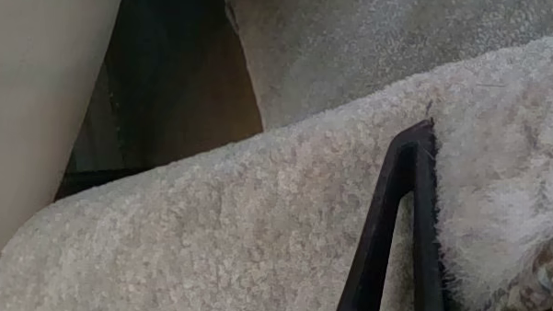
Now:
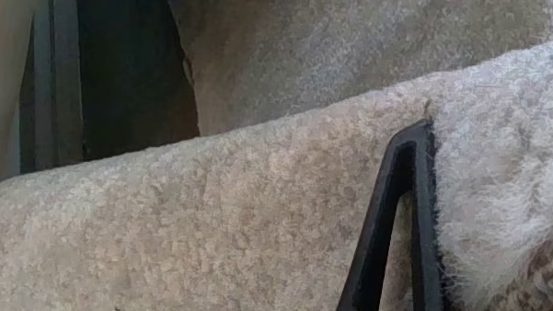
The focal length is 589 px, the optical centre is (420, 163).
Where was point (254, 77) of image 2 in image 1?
[306, 17]
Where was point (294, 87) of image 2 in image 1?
[351, 24]
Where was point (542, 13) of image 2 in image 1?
out of view
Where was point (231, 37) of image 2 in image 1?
out of view
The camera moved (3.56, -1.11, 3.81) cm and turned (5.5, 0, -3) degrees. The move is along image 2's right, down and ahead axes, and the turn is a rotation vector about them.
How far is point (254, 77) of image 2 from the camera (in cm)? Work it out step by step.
In image 1: (306, 17)
Lens distortion: small
Corrected for the turn = (306, 17) rotated by (-5.5, 0, 3) degrees = (314, 70)
Shift in x = 314 - 254 = 60 px
Pixels from centre = 314 - 420 = -106 px
Depth = (focal length * move right - pixels from centre * move ahead) / shift = (589 * 3.56 - (-106) * 3.81) / 60 = (2096.84 - (-403.86)) / 60 = 2500.7 / 60 = 41.7 cm
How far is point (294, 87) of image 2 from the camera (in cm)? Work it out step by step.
In image 1: (351, 24)
Lens distortion: small
Corrected for the turn = (351, 24) rotated by (-5.5, 0, 3) degrees = (358, 79)
Shift in x = 358 - 294 = 64 px
Pixels from centre = 358 - 420 = -62 px
Depth = (focal length * move right - pixels from centre * move ahead) / shift = (589 * 3.56 - (-62) * 3.81) / 64 = (2096.84 - (-236.22)) / 64 = 2333.06 / 64 = 36.5 cm
